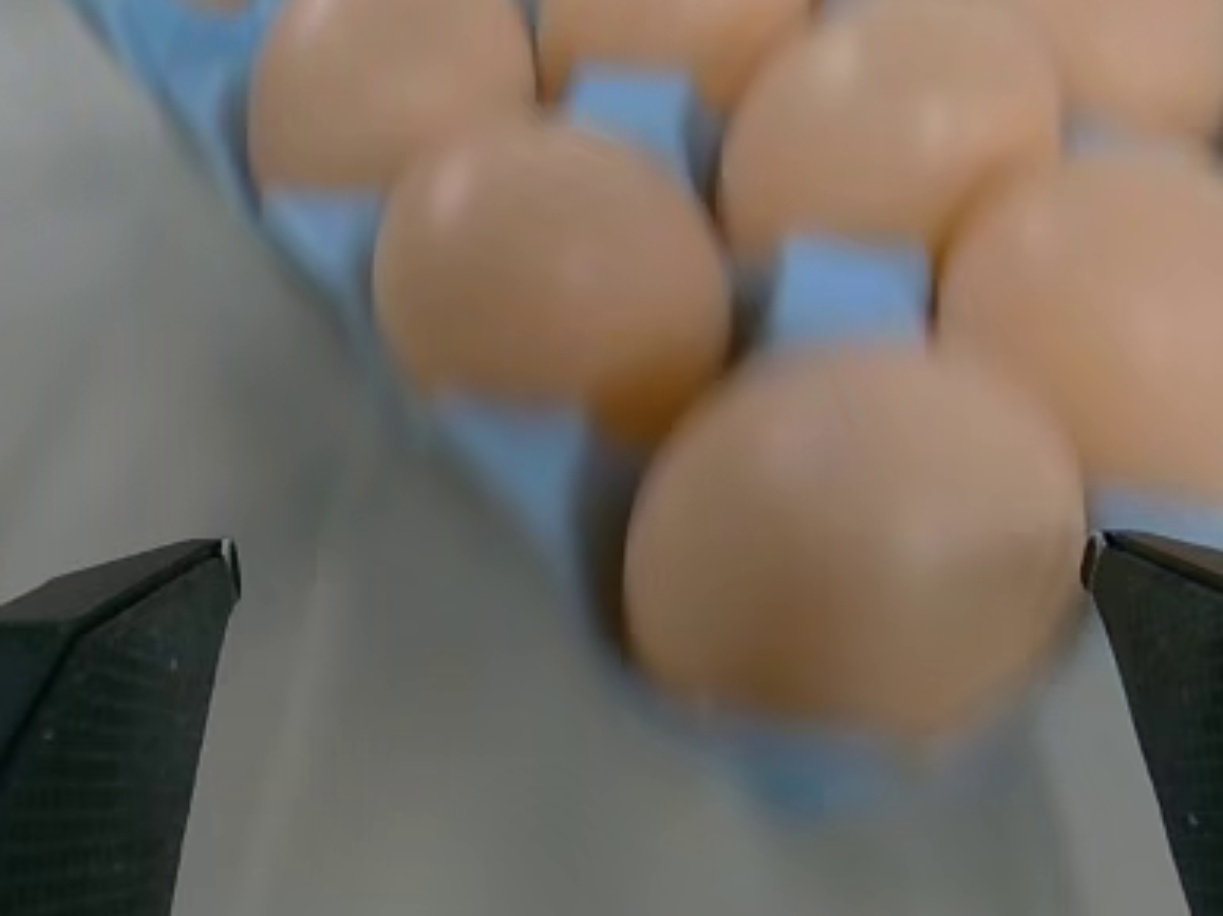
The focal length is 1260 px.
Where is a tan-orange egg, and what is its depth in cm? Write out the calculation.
Position in the image: (857, 530)
Endpoints: (644, 491), (1075, 580)
Apparent size = √((1075 − 644)² + (580 − 491)²) = 440 px
Actual size ≈ 3.8 cm
Depth = focal length × actual size ÷ apparent size = 1260 × 3.8 ÷ 440 = 10.9 cm
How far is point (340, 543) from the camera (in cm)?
17.1
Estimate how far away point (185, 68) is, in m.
0.197
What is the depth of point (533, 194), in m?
0.134
